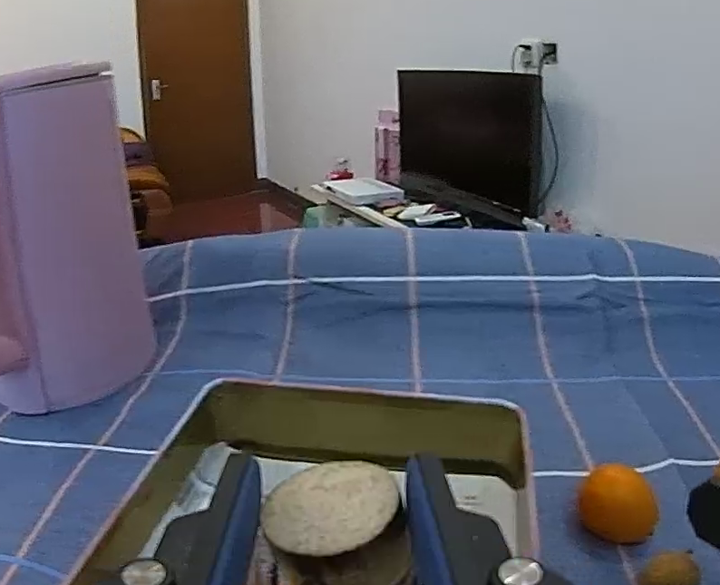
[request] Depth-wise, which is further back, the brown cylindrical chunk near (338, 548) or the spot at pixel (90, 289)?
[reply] the spot at pixel (90, 289)
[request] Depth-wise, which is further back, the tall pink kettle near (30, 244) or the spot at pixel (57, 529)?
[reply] the tall pink kettle near (30, 244)
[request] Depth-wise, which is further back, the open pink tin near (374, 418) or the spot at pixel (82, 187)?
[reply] the spot at pixel (82, 187)
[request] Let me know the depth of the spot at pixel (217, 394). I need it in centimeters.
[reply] 25.8cm
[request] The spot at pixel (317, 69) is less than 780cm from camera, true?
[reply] yes
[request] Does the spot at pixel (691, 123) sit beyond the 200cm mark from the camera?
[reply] no
